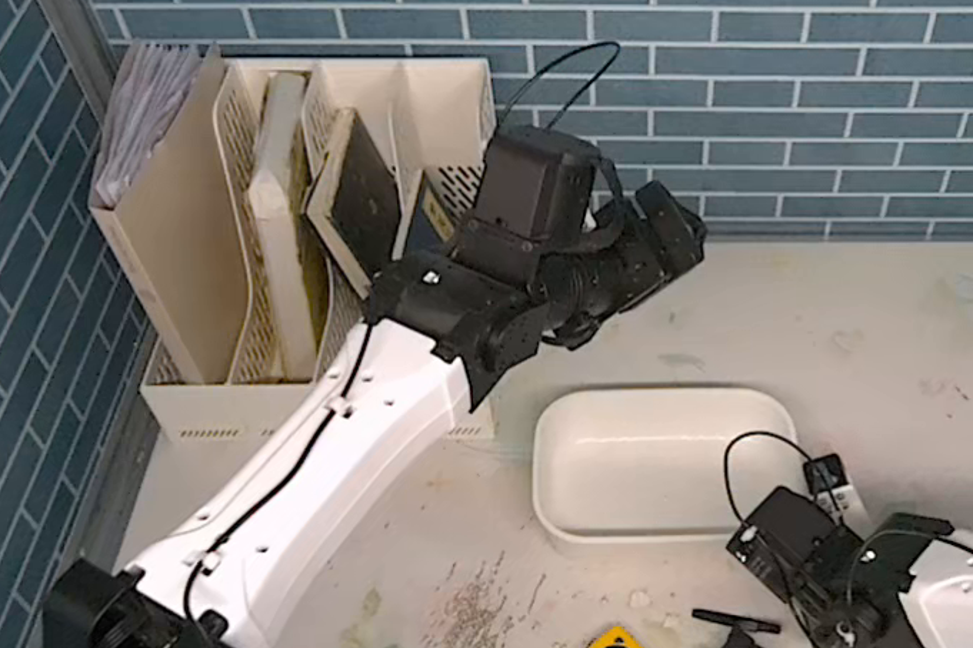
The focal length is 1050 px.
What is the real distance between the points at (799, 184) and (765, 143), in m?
0.071
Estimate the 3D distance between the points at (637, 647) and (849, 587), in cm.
31.7
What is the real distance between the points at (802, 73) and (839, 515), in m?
0.495
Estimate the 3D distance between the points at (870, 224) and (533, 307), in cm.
76.1
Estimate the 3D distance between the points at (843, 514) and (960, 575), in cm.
21.8
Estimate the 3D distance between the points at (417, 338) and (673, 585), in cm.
49.6
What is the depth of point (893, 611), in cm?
62.9
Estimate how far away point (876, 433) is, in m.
1.067
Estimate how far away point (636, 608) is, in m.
0.948
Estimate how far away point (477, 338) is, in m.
0.552
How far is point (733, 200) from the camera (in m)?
1.233
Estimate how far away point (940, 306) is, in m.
1.210
